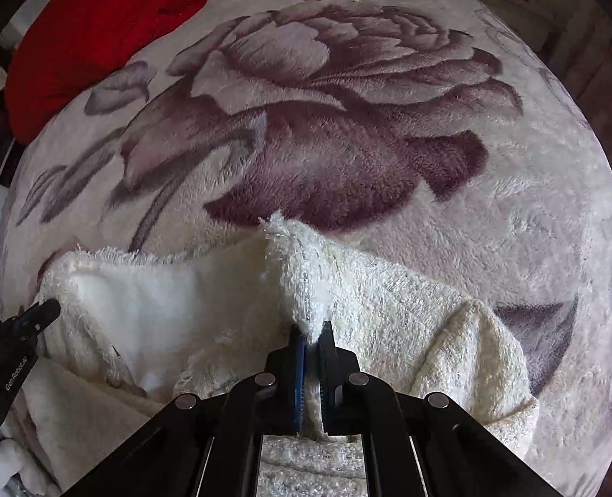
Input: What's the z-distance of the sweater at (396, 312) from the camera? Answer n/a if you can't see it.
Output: About 4.7 in.
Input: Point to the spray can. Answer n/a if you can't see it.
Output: n/a
